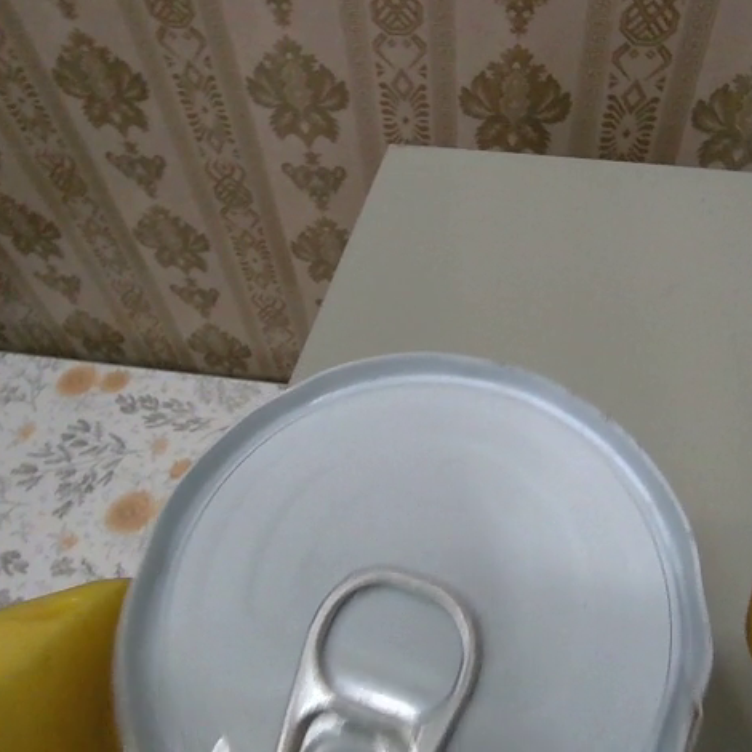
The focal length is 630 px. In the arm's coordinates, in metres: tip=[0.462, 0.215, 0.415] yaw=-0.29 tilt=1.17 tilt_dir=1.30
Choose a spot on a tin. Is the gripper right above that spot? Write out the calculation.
Tin: pixel (463, 472)
Spot straight below the gripper: (452, 605)
Error right in the image ~ 0.002 m
Error up in the image ~ 0.014 m
Image right, in the arm's axes = (cos(yaw), sin(yaw)) = (cos(-0.29), sin(-0.29)) = (0.958, -0.286)
Image up, in the arm's axes = (-sin(yaw), cos(yaw)) = (0.286, 0.958)
Move = error right * image right + error up * image up = 0.002 * (0.958, -0.286) + 0.014 * (0.286, 0.958) = (0.006, 0.013) m
Target = tip + move = (0.462, 0.215) + (0.006, 0.013) = (0.468, 0.228) m
Length of the move = sqrt(0.006**2 + 0.013**2) = 0.014 m
Lined up (within 0.02 m)? 0.014 < 0.02, so yes
